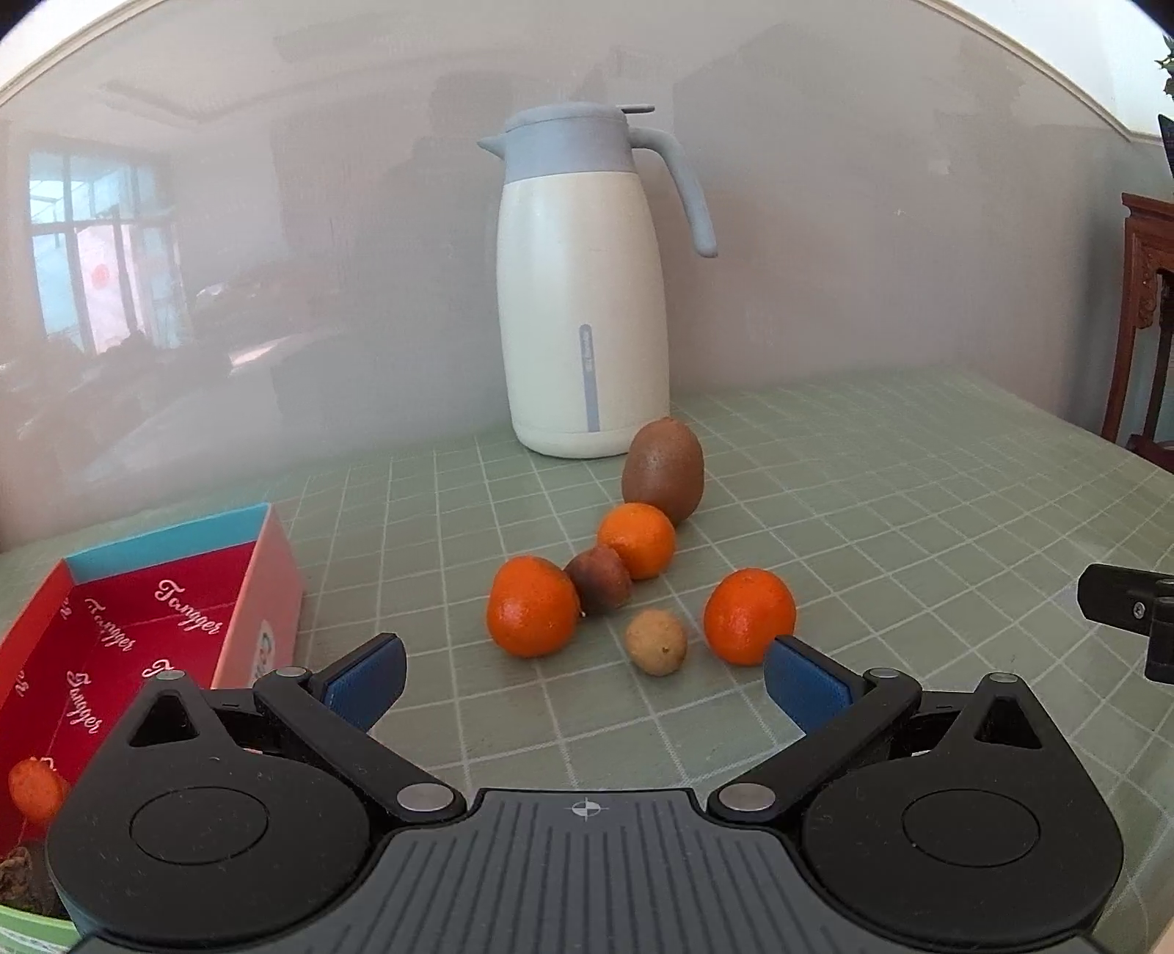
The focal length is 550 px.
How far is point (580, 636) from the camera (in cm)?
24.2
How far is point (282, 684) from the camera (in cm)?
8.4
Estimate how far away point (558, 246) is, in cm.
34.1
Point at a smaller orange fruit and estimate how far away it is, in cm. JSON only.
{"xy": [637, 531], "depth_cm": 26.1}
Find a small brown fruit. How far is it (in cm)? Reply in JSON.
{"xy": [601, 577], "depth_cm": 23.9}
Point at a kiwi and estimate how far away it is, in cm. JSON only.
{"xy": [666, 459], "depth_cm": 29.0}
